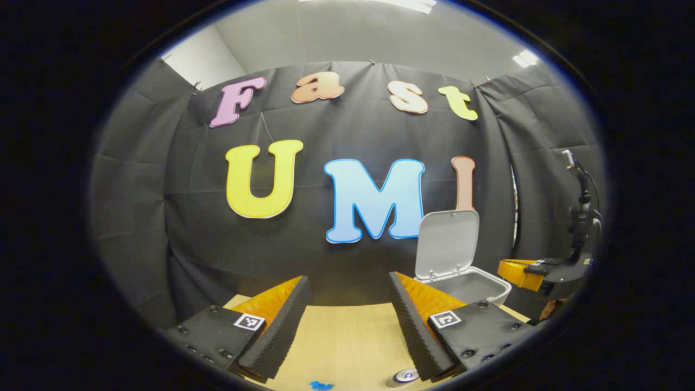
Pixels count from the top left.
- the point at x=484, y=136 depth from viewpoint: 0.617 meters
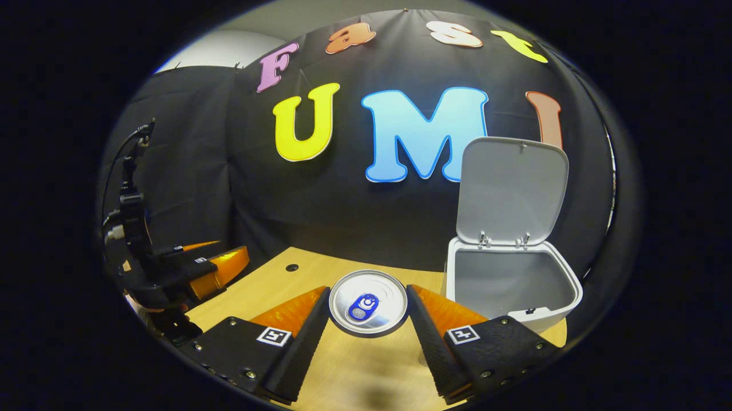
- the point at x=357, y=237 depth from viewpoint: 0.626 meters
